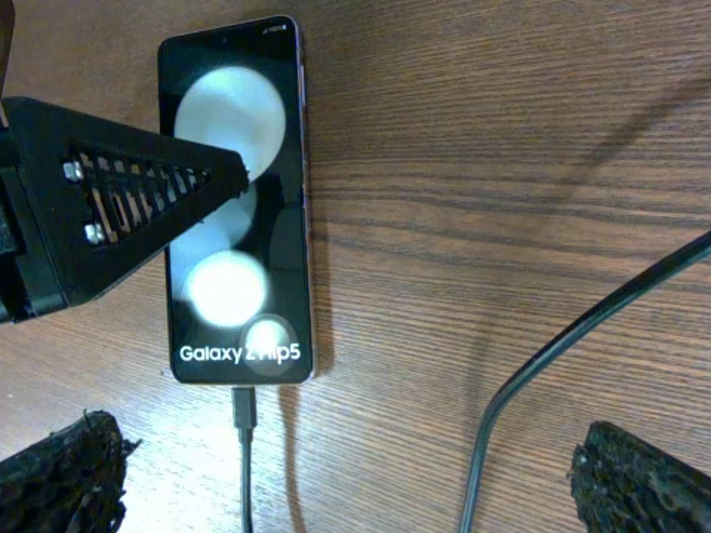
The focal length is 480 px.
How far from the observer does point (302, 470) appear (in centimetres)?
21.8

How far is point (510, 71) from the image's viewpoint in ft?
0.558

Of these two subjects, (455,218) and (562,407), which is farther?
(455,218)

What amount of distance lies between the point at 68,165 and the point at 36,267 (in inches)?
1.39

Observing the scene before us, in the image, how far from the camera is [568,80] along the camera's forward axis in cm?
16.0

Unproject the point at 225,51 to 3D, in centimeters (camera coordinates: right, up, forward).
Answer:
(-6.0, 10.0, 22.1)

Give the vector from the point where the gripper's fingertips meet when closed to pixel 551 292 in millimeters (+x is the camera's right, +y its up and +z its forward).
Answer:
(67, 26, 68)

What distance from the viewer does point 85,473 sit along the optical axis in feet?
0.270

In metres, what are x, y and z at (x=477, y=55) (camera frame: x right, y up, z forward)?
(0.045, 0.078, 0.176)

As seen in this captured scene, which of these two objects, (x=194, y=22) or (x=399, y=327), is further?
(x=194, y=22)

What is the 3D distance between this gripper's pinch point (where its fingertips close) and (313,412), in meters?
0.126

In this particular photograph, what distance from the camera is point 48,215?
0.146 meters

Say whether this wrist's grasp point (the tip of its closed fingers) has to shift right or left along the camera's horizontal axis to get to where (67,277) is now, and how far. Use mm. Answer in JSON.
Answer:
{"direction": "left", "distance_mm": 89}

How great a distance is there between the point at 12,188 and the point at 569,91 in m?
0.179

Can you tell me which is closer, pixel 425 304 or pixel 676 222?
pixel 676 222

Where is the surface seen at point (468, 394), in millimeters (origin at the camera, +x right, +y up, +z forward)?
(42, -47, 178)

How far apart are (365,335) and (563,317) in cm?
7.8

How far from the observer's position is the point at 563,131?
0.528 ft

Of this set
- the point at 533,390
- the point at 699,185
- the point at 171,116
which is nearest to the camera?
the point at 699,185

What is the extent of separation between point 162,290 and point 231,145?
0.330 ft

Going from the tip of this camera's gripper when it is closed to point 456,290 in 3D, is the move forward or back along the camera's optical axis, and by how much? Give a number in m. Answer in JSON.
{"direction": "forward", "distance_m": 0.086}

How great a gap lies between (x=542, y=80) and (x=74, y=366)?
1.061ft

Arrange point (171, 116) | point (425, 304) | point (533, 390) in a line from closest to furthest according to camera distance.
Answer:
point (533, 390) → point (425, 304) → point (171, 116)

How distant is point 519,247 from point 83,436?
14.0 cm

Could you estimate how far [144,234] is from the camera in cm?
16.7

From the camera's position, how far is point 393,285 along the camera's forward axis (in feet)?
0.638

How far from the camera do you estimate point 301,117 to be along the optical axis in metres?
0.211
